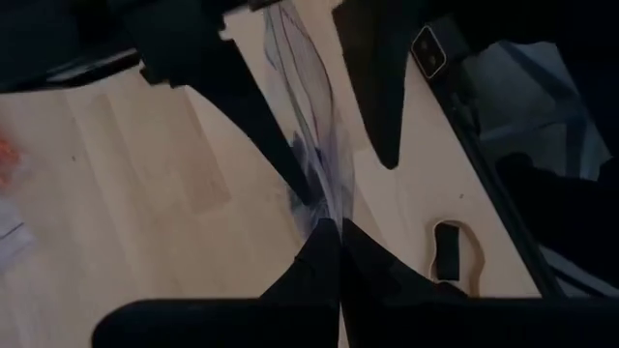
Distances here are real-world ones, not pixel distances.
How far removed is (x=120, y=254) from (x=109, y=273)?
22mm

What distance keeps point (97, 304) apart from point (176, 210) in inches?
4.98

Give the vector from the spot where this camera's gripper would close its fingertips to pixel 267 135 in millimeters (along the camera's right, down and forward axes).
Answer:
(-26, -34, 3)

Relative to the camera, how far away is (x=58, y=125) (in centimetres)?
34.8

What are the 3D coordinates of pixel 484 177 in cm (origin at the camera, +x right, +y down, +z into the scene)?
(18.2, 0.0, 32.9)

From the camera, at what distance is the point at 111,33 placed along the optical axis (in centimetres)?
8.8

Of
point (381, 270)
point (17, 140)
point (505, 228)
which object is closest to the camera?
point (381, 270)

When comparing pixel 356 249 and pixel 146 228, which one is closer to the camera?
pixel 356 249

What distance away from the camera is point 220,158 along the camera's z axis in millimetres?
339

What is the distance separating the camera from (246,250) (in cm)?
32.7

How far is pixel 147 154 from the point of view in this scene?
342 mm

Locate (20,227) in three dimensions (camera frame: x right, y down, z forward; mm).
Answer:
(-315, 55, 336)

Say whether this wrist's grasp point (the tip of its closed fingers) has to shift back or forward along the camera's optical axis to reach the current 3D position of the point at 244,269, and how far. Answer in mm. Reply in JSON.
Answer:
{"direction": "forward", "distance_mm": 215}

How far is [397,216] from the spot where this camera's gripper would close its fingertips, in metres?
0.232

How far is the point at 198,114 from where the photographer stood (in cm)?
34.5

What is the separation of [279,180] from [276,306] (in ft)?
0.988

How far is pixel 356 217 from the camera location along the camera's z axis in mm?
328

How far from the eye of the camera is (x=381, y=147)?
129 mm

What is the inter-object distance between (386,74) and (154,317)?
105mm

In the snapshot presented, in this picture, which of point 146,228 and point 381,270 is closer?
point 381,270

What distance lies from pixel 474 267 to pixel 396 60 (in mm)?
271

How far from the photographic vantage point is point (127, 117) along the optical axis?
0.347 meters

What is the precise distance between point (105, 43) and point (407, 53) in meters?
0.097

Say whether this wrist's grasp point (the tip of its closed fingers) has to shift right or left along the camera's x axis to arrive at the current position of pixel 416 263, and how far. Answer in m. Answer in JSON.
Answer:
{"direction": "right", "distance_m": 0.097}

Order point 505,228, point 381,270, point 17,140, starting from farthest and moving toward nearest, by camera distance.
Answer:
point 17,140 → point 505,228 → point 381,270

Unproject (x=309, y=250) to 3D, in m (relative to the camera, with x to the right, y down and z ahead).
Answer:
(-0.001, 0.018, 0.079)

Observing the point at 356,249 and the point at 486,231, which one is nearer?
the point at 356,249
